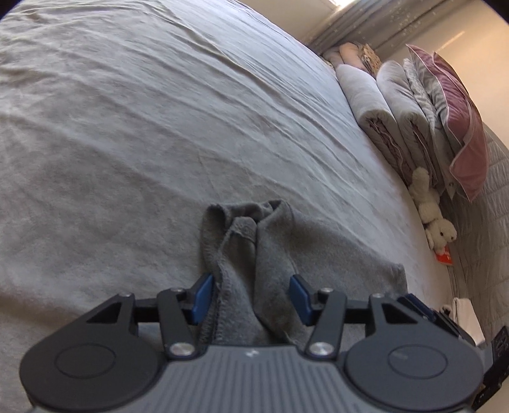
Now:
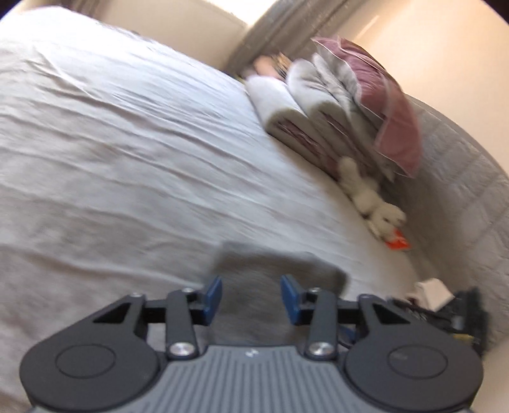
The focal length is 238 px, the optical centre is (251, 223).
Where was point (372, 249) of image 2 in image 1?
[426, 257]
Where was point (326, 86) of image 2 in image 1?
[415, 95]
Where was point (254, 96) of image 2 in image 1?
[346, 86]
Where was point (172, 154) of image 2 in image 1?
[307, 137]
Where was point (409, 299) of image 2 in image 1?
[444, 310]
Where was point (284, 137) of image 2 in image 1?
[373, 134]
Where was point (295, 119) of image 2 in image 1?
[386, 121]
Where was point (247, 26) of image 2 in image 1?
[336, 9]
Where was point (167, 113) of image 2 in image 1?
[293, 93]
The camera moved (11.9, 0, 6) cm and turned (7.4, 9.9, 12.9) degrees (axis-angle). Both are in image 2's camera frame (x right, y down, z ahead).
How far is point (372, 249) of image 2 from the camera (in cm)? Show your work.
Same point in image 1: (426, 257)
Lens distortion: too large to triangulate
Depth by eye ≈ 61.1 cm
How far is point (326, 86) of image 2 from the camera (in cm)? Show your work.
Same point in image 1: (415, 95)
Lens distortion: too large to triangulate
Depth by eye ≈ 84.4 cm
